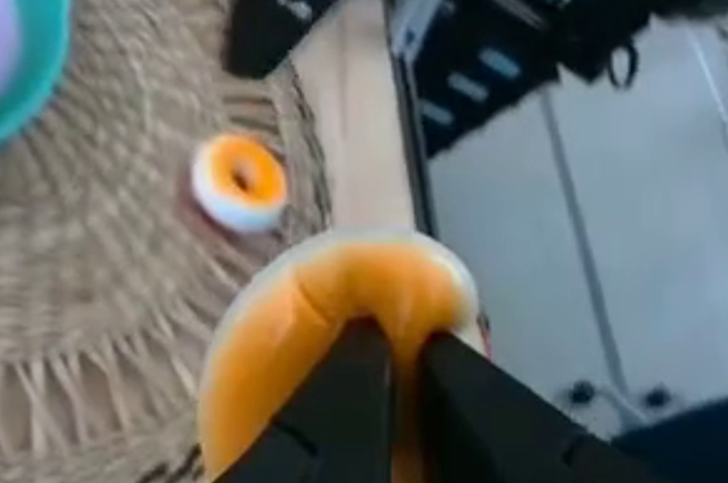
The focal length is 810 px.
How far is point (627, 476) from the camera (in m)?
0.067
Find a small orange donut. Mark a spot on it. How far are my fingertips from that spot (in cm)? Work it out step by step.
Where the fingertips would meet: pixel (414, 367), depth ≈ 11.0 cm
Small orange donut: pixel (240, 178), depth ≈ 40.0 cm
Ahead = object depth − fingertip depth = 40.0 − 11.0 = 29.0 cm
Right of the fingertips ≈ -5.9 cm
Down from the fingertips ≈ -4.3 cm
Distance = √(ahead² + right² + down²) = √(29.0² + (-5.9)² + (-4.3)²) = 29.9 cm
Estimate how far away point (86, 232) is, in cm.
35.0
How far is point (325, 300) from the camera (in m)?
0.107
